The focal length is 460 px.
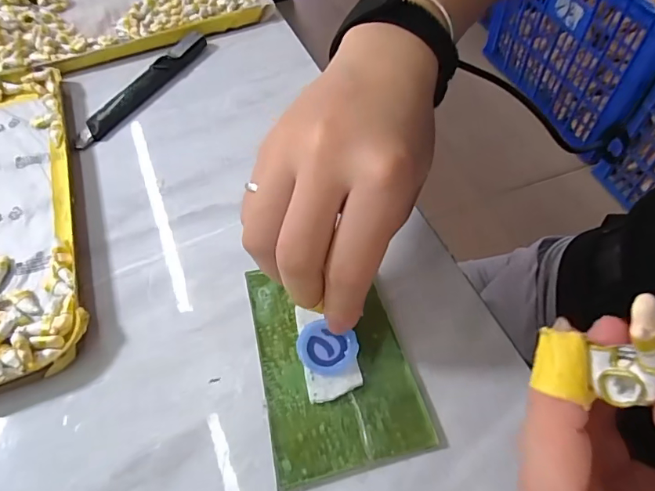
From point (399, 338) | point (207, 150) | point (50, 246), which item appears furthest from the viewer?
point (207, 150)

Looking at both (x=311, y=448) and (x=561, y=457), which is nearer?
(x=561, y=457)

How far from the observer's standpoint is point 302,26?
1731 millimetres

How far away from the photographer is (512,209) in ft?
4.126

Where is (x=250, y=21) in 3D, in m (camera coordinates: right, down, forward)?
(-0.064, -0.186, 0.383)

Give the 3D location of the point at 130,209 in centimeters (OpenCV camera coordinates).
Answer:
(-11.8, -2.2, 27.6)

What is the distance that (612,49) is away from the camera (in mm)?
1165

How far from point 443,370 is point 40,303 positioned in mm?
205

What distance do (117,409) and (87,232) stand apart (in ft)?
0.365

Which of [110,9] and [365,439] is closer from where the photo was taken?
[365,439]

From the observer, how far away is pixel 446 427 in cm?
20.3

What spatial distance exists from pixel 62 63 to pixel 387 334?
31.4 centimetres

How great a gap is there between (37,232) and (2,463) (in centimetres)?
12.3

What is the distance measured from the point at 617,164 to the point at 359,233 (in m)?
1.256

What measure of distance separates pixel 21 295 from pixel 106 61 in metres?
0.208

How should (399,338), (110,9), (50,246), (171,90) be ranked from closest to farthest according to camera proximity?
(399,338), (50,246), (171,90), (110,9)

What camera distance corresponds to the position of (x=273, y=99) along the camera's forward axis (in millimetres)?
333

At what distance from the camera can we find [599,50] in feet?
3.918

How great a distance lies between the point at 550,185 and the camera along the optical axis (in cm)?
125.6

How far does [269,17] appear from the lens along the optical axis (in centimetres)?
38.9

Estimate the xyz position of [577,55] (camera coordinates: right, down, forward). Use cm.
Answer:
(67.1, -51.0, 124.7)

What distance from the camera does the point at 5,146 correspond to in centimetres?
30.0

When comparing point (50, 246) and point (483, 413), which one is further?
point (50, 246)
